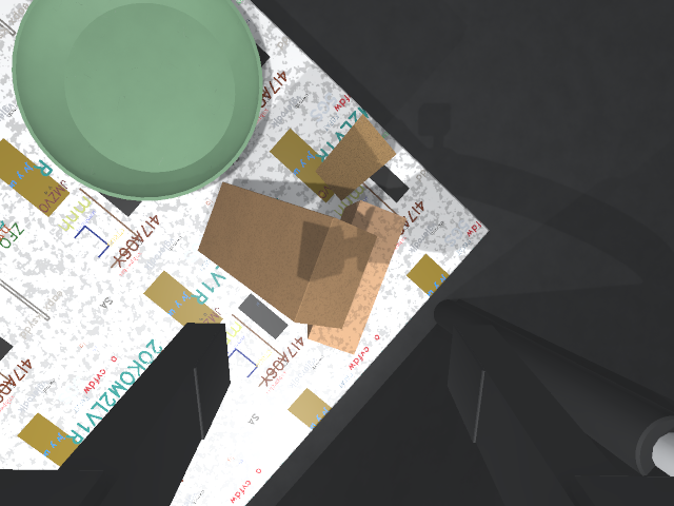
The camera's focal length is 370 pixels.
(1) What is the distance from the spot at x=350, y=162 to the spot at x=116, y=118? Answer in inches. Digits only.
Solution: 9.7
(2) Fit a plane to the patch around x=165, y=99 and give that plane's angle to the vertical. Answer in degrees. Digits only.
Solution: 90
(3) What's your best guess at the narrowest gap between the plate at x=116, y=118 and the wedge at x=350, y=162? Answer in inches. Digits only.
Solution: 3.0
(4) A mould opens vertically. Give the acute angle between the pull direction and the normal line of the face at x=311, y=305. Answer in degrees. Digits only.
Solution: 38
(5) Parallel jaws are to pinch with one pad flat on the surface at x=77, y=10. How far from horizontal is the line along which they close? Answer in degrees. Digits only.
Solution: 54
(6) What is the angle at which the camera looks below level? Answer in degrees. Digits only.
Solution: 83
